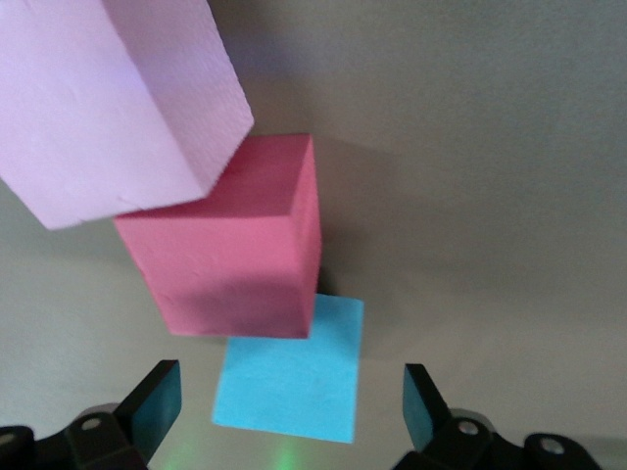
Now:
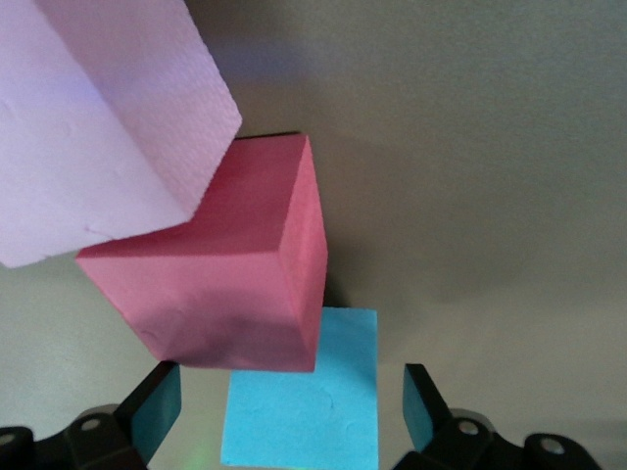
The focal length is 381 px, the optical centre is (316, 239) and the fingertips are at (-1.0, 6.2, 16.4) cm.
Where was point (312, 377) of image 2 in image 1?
[300, 353]
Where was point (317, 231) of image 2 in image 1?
[315, 219]
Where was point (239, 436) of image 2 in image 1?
[231, 400]
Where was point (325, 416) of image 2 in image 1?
[308, 390]
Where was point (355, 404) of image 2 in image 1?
[335, 381]
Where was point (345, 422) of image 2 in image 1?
[325, 396]
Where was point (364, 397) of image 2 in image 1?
[345, 375]
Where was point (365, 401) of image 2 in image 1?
[345, 380]
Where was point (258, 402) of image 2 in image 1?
[249, 371]
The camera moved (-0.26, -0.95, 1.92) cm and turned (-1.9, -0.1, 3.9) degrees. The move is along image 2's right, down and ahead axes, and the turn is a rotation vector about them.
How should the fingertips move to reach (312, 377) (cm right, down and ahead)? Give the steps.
Same point in image 1: (300, 353)
Lens distortion: small
Without the rotation = (300, 353) rotated by (1.9, 0.1, -3.9) degrees = (308, 340)
Parallax in y = 340 − 377 = -37 px
Pixels from centre = 340 − 239 = 101 px
Depth = (focal length × move down − pixels from centre × move ahead) ÷ parallax = (381 × (-0.95) − 101 × 1.92) ÷ (-37) = (-361.95 − 193.92) ÷ (-37) = -555.87 ÷ (-37) = 15.0 cm
Right of the camera = (x − centre x) × depth ÷ focal length = (312 − 316) × 15.0 ÷ 381 = -0.2 cm
Down from the camera = (y − centre y) × depth ÷ focal length = (377 − 239) × 15.0 ÷ 381 = 5.4 cm
From the fingertips = (right, down, depth) − fingertips = (-0.2, 5.4, 15.0) − (-1.0, 6.2, 16.4) = (0.8, -0.8, -1.4) cm
Between the fingers? yes
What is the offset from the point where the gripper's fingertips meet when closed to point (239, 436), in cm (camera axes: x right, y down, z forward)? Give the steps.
Same point in image 1: (231, 400)
Lens distortion: small
Without the rotation = (231, 400) rotated by (1.9, 0.1, -3.9) degrees = (243, 391)
Parallax in y = 391 − 436 = -45 px
Pixels from centre = 391 − 239 = 152 px
Depth = (focal length × move down − pixels from centre × move ahead) ÷ parallax = (381 × (-0.95) − 152 × 1.92) ÷ (-45) = (-361.95 − 291.84) ÷ (-45) = -653.79 ÷ (-45) = 14.5 cm
Right of the camera = (x − centre x) × depth ÷ focal length = (239 − 316) × 14.5 ÷ 381 = -2.9 cm
Down from the camera = (y − centre y) × depth ÷ focal length = (436 − 239) × 14.5 ÷ 381 = 7.5 cm
From the fingertips = (right, down, depth) − fingertips = (-2.9, 7.5, 14.5) − (-1.0, 6.2, 16.4) = (-1.9, 1.3, -1.9) cm
Between the fingers? maybe
